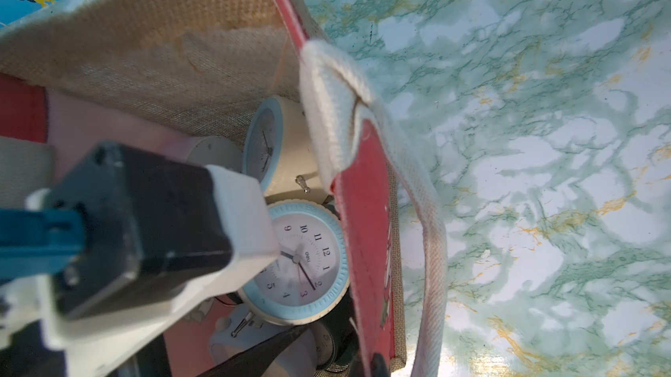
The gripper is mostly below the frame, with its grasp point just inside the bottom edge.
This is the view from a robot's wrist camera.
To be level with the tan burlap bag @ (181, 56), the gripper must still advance 11 cm.
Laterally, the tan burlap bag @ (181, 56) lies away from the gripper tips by 10 cm to the left.
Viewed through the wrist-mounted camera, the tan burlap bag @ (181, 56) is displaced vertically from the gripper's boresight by 10 cm up.
